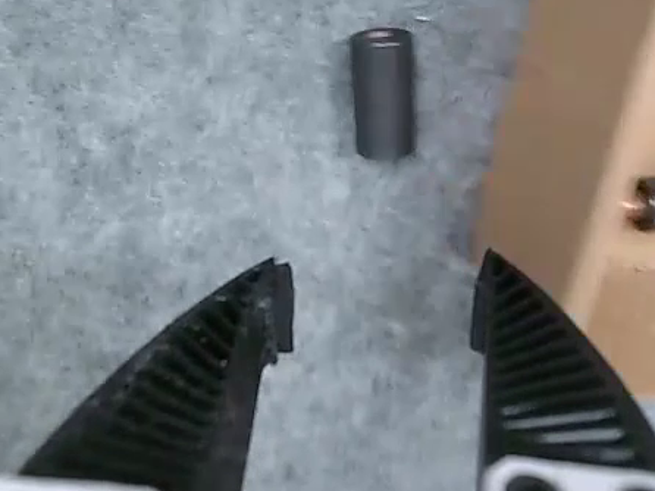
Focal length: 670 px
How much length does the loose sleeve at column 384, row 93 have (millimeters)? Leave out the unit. 38
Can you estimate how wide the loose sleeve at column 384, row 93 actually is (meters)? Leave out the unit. 0.018
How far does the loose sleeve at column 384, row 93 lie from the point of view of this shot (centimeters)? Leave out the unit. 18.6
